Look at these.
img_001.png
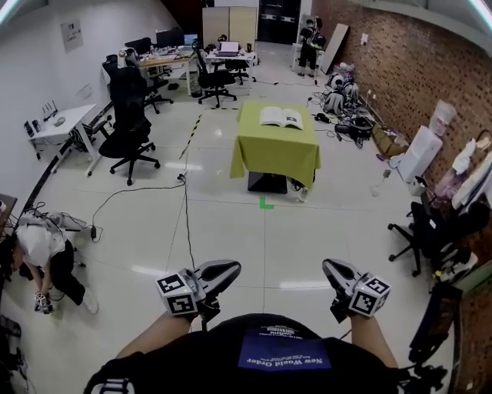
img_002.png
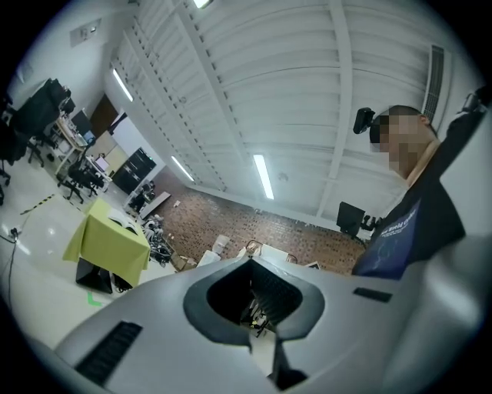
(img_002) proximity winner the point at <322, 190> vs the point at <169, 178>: The point at <322, 190>
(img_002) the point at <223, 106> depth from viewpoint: 1.58 meters
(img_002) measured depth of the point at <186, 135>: 2.57 meters
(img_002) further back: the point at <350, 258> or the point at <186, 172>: The point at <186, 172>
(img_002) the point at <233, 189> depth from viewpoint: 4.12 meters
